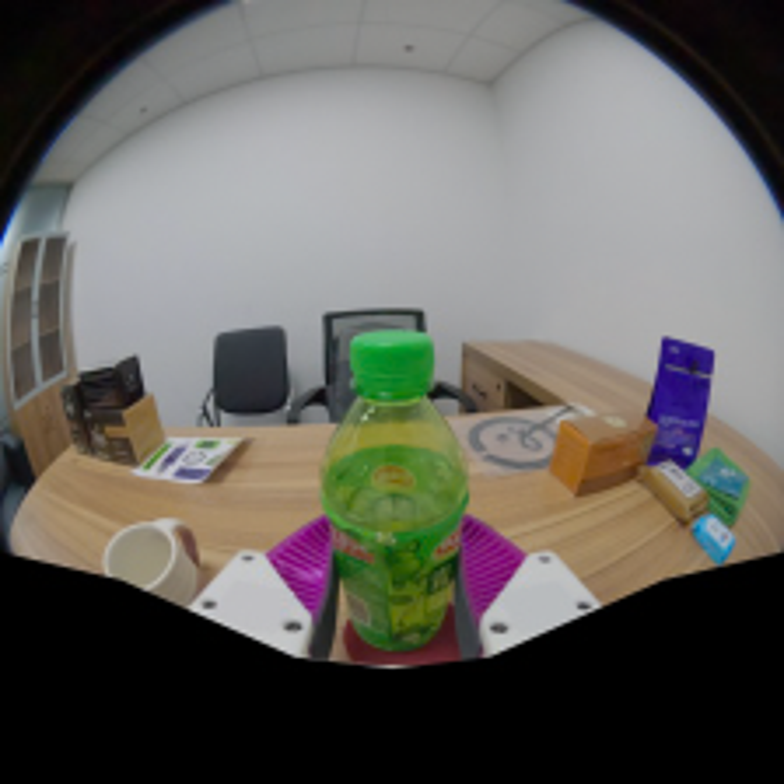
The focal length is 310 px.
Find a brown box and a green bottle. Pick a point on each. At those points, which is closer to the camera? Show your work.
Brown box: pixel (607, 449), depth ≈ 28.0 cm
Green bottle: pixel (393, 470), depth ≈ 8.9 cm
Depths: 8.9 < 28.0
Closer to the camera: green bottle
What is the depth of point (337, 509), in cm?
9.4
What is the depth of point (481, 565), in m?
0.094
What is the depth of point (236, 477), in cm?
36.1
